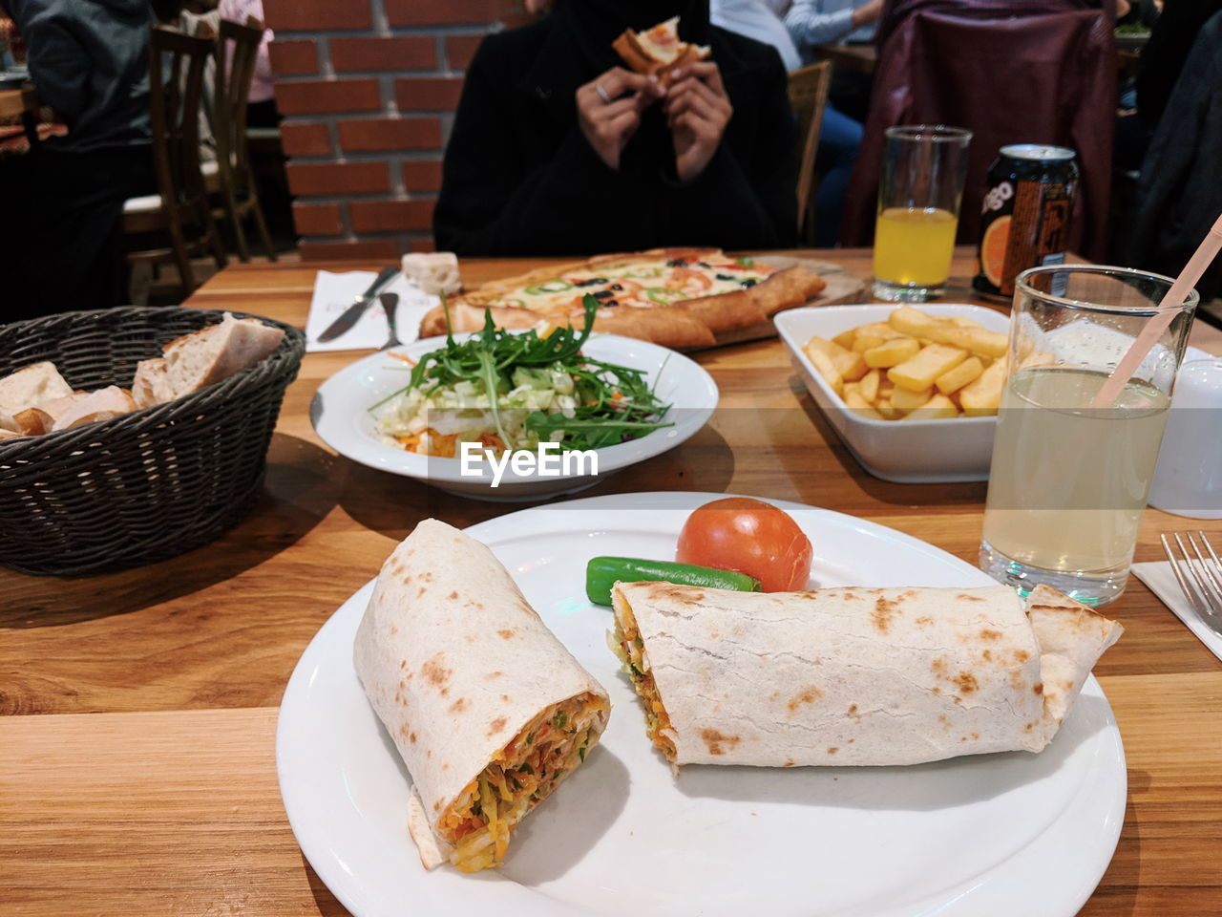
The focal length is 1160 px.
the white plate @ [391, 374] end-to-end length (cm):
19.2
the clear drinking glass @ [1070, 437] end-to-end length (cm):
12.4
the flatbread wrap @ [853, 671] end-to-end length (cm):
15.2
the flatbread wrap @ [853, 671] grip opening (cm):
5.7
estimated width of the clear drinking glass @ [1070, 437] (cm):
6.3
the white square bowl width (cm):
12.1
